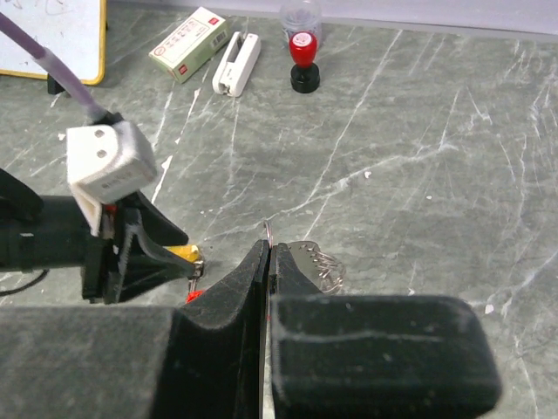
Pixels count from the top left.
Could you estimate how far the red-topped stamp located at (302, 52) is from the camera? 0.421 metres or so.
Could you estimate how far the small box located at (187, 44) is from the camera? 0.492 metres or so.
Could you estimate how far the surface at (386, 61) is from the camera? 0.488 metres or so.
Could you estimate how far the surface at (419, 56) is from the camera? 0.486 metres or so.
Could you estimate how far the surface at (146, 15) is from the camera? 0.582 metres or so.
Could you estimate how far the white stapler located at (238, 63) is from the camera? 0.477 metres or so.
